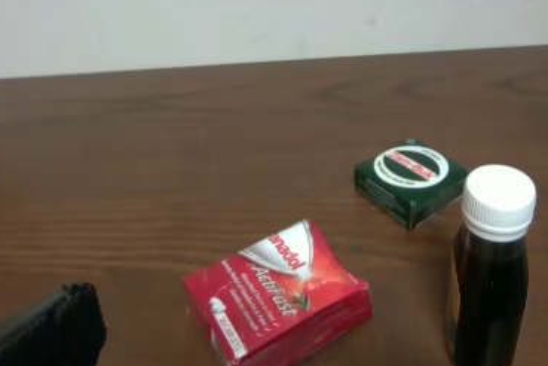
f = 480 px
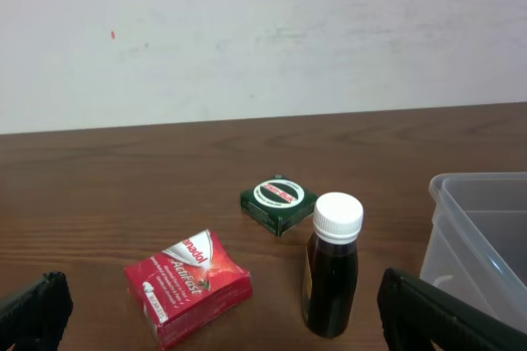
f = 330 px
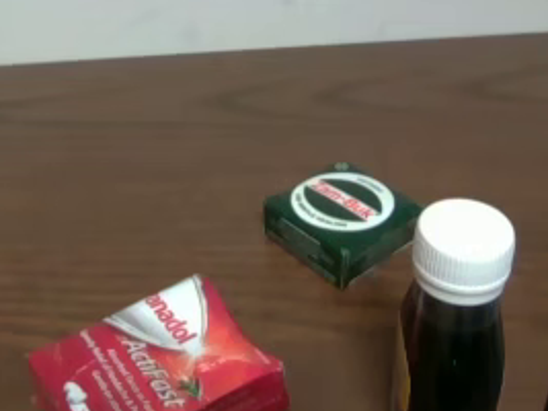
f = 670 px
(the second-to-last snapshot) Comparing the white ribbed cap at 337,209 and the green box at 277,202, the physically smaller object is the white ribbed cap.
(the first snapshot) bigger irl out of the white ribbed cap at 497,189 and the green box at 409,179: the green box
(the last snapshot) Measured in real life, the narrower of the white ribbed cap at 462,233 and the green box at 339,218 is the white ribbed cap.
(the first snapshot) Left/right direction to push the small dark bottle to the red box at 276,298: left.
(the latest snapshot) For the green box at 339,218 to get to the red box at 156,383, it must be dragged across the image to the left.
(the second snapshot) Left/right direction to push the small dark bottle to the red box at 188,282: left.
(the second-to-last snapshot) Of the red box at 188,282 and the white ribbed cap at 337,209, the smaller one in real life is the white ribbed cap.
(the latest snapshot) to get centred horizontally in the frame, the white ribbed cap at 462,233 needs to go left.
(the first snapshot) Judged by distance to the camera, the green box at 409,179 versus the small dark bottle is farther.
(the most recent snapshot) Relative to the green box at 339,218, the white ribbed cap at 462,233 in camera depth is closer.
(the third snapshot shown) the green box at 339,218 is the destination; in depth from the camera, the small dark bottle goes farther
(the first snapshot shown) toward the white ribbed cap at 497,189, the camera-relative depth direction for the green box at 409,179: closer
